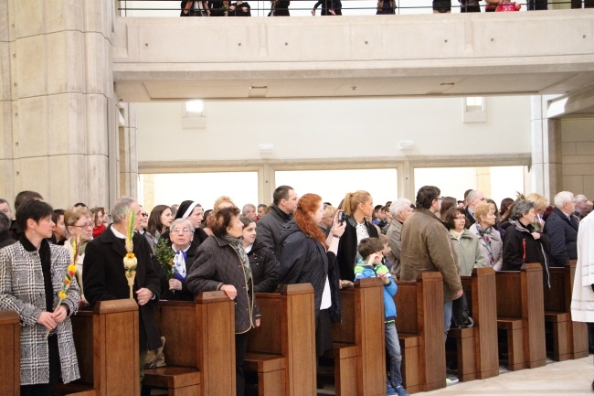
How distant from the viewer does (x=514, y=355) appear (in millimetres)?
8359

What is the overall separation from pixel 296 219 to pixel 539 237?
10.7ft

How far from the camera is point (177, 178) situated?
18531mm

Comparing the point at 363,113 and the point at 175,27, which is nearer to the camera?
the point at 175,27

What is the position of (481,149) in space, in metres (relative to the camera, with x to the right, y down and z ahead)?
(3.76, -0.99, 18.06)

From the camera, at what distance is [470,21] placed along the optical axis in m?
13.0

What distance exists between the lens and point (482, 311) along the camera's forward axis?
800 centimetres

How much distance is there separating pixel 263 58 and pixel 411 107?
584 centimetres

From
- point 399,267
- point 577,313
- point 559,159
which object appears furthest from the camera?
point 559,159

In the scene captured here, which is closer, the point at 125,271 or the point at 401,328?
the point at 125,271

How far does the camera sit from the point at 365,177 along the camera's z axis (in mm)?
18391

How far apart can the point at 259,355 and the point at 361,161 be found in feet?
38.5

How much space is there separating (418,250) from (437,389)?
1188mm

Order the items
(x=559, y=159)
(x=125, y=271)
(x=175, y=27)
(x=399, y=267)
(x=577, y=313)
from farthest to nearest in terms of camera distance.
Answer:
(x=559, y=159) > (x=175, y=27) > (x=399, y=267) > (x=577, y=313) > (x=125, y=271)

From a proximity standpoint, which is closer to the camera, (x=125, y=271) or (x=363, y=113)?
(x=125, y=271)

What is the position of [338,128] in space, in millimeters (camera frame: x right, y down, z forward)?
(840, -1403, 17844)

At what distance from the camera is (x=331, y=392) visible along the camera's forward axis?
716 centimetres

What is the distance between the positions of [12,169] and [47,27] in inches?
74.5

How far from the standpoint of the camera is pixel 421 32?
13.0 metres

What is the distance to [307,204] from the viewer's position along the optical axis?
6473 mm

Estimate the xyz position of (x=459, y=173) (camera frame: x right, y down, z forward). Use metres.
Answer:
(3.50, -0.53, 19.05)

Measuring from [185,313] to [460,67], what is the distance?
8299mm

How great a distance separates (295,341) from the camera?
6230mm
